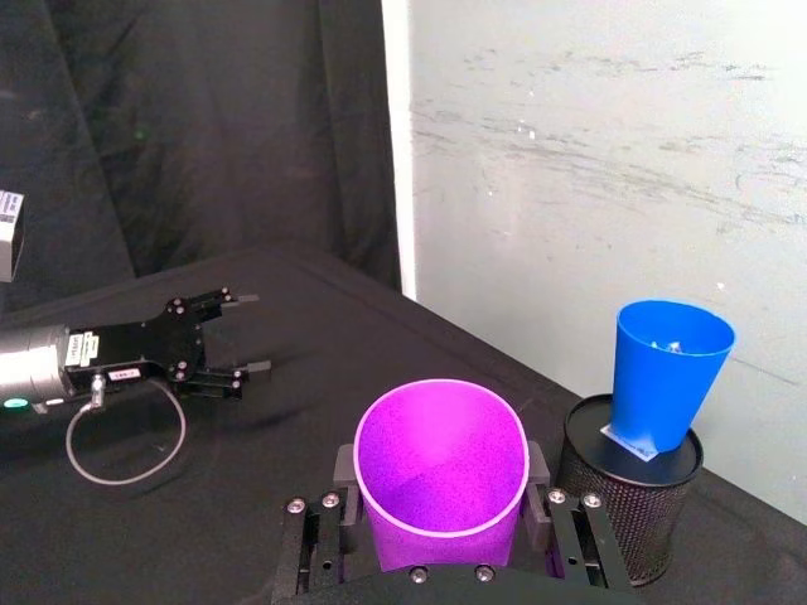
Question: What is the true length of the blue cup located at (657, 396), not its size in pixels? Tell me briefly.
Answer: It's 9.2 cm long.

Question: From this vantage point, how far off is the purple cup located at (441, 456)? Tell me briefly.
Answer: Approximately 17.3 cm.

